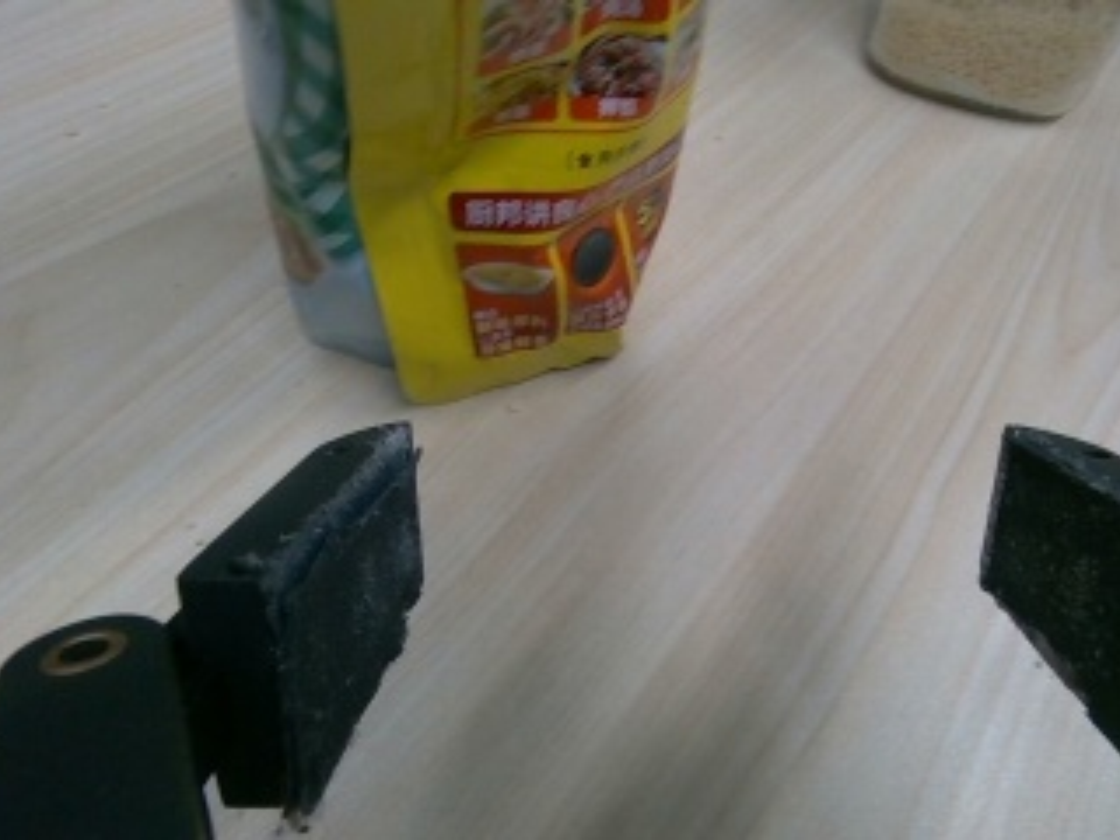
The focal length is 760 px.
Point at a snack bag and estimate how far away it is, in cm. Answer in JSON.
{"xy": [495, 166], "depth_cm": 11.5}
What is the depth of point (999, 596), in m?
0.092
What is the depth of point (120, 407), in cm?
14.7
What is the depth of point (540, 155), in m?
0.116
